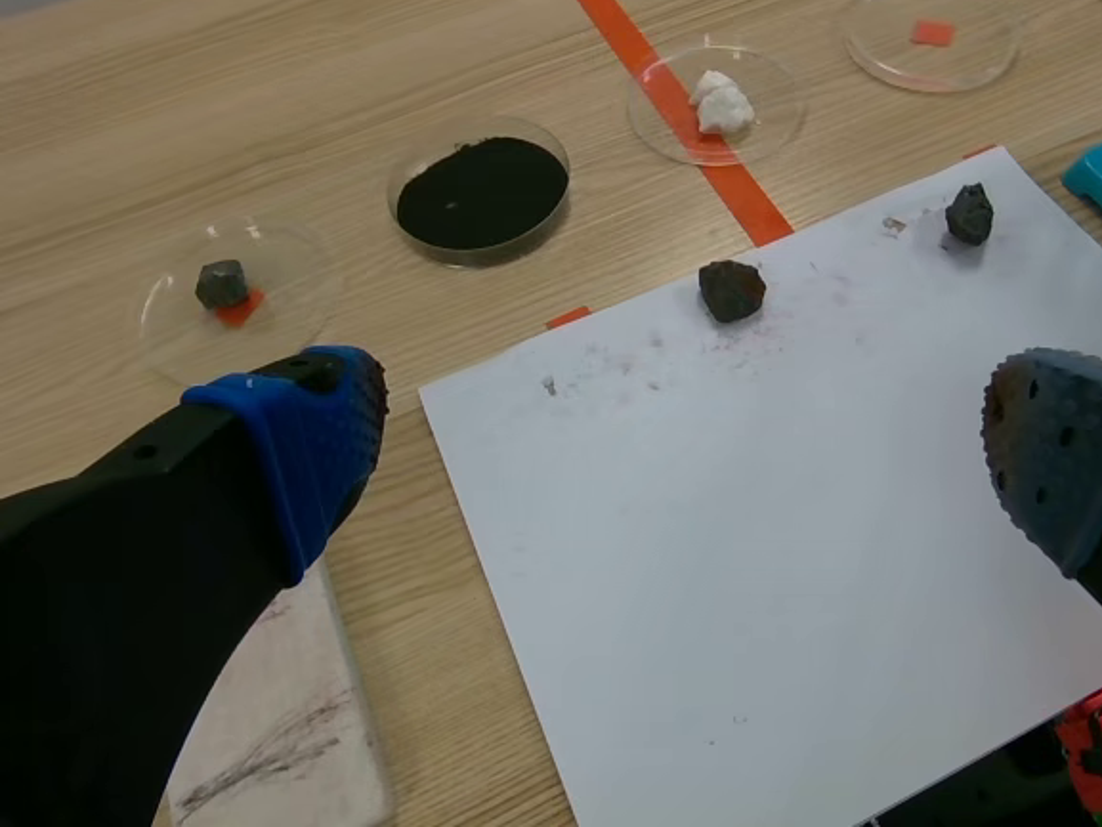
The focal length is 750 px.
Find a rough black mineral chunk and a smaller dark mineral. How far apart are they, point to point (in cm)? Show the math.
Rough black mineral chunk: at (222, 281), depth ≈ 32.3 cm
Smaller dark mineral: at (732, 287), depth ≈ 31.0 cm
Gap in the image plane ≈ 21.8 cm
Depth gap = 32.3 − 31.0 = 1.3 cm
Total distance = √(gap in the image plane² + depth gap²) = √(21.8² + 1.3²) = 21.8 cm
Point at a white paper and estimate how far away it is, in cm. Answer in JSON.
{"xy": [778, 608], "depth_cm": 25.8}
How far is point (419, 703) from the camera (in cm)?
25.0
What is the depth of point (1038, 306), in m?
0.313
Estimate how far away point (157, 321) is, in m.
0.339
